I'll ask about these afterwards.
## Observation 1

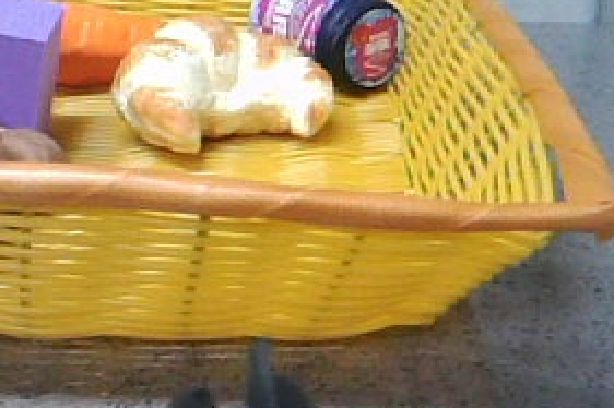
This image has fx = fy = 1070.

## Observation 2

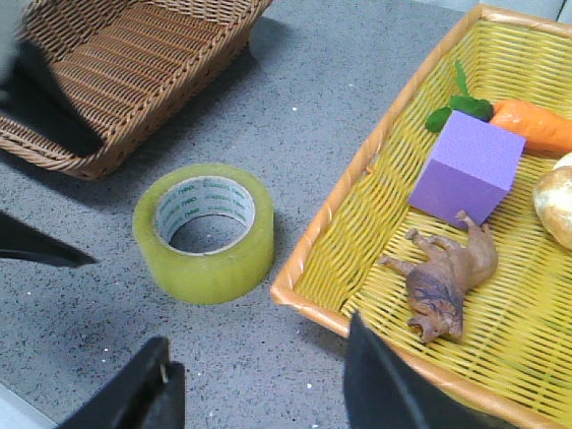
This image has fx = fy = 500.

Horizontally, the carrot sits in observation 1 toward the left.
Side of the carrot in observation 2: right.
